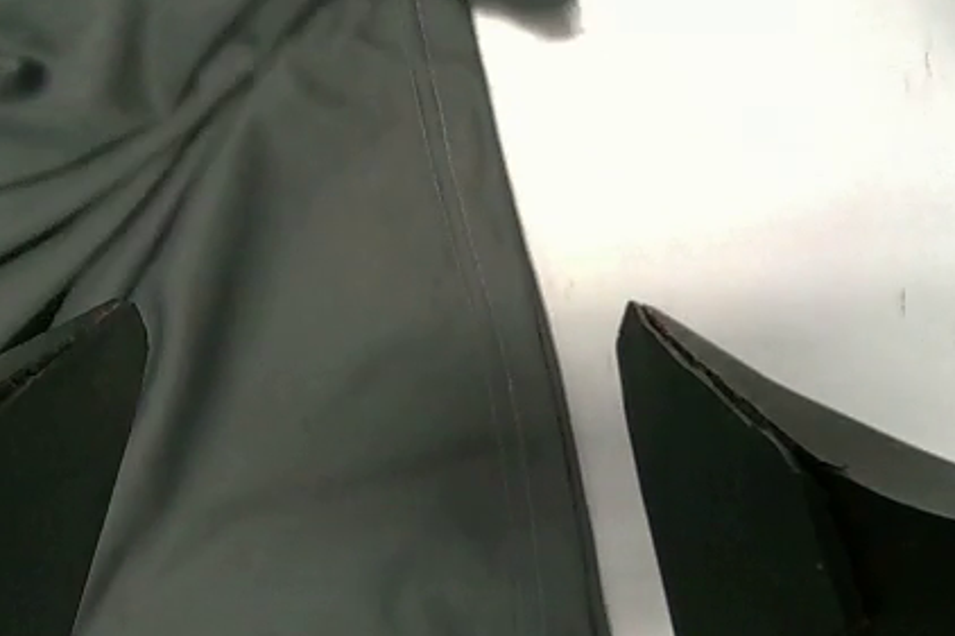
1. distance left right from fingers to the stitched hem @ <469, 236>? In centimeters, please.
Around 2.1 cm to the right.
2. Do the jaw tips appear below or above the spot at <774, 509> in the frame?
In the frame, the jaw tips are above the spot at <774, 509>.
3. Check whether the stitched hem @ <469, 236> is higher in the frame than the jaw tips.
Yes.
